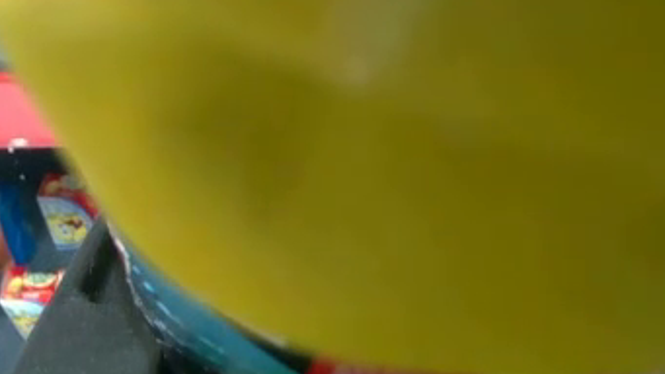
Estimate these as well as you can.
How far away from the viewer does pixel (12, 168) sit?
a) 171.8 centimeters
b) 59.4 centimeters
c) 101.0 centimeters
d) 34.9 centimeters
b
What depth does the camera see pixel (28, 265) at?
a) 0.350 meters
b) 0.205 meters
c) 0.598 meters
c
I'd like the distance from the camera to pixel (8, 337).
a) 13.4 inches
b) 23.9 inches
b
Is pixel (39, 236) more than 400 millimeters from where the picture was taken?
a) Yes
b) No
a
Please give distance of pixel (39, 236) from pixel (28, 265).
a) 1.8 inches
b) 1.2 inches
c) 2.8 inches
b
